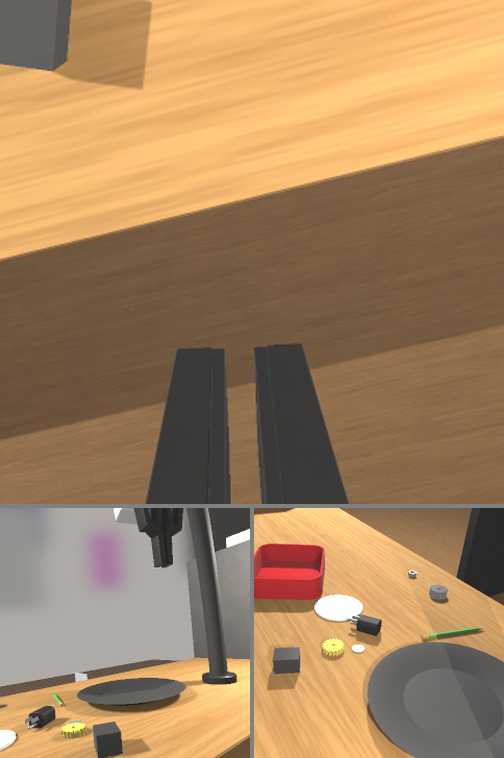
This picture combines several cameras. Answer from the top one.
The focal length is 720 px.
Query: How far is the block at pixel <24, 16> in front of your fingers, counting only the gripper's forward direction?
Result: 21.1 cm
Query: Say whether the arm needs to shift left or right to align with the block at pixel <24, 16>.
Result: Left
